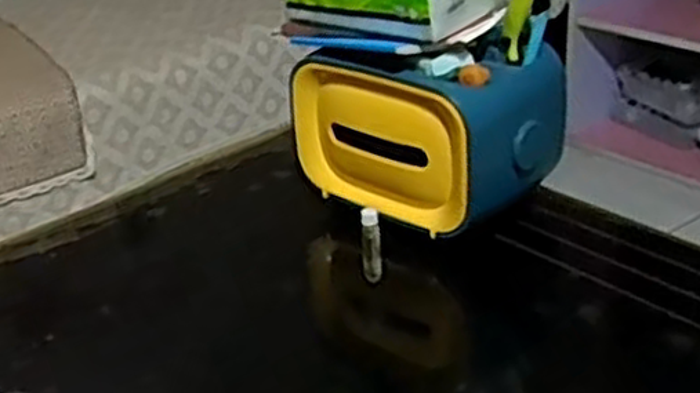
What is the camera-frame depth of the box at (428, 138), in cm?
80.4
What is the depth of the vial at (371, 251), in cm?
73.2
